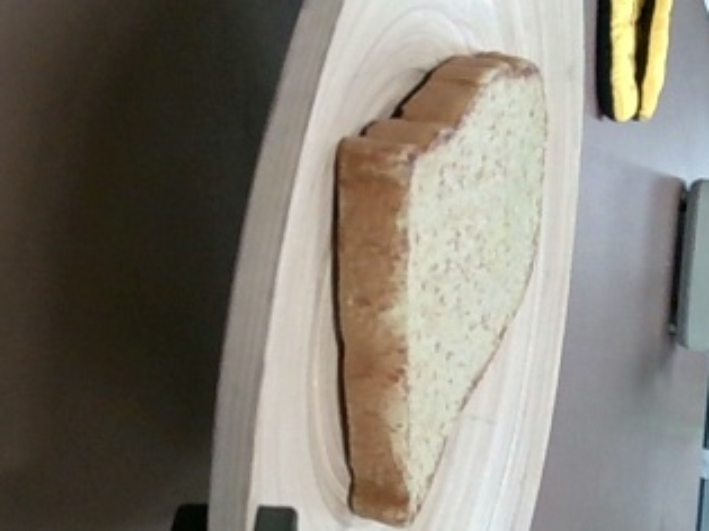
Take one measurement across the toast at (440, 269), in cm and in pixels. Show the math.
True span ≈ 12.1 cm
Endpoints: (440, 64), (440, 462)
Apparent span = 462 − 64 = 398 px
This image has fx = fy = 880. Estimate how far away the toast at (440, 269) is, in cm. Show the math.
Distance from the camera = focal length × true span ÷ apparent span = 880 × 12.1 ÷ 398 = 26.8 cm
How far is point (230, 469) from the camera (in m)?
0.134
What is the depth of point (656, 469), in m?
1.224
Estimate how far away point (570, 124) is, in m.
0.382
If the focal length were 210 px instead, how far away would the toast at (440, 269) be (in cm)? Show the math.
Distance from the camera = focal length × true span ÷ apparent span = 210 × 12.1 ÷ 398 = 6.4 cm
